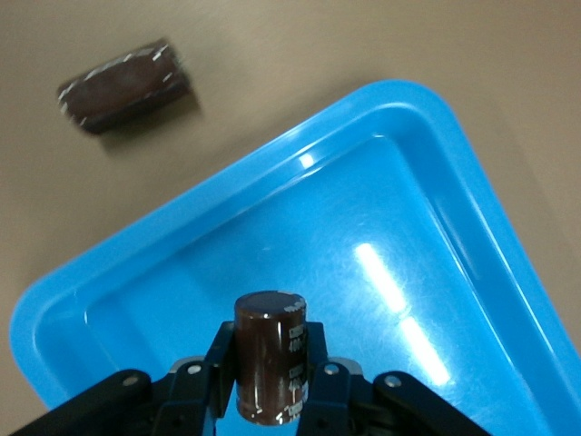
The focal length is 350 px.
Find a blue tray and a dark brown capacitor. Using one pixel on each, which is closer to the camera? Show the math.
Blue tray: pixel (368, 213), depth ≈ 21.2 cm
Dark brown capacitor: pixel (143, 79), depth ≈ 17.6 cm
Compare the depths: 17.6 < 21.2
Answer: dark brown capacitor
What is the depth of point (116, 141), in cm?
20.5
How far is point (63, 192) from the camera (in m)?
0.206
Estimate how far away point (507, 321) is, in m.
0.209
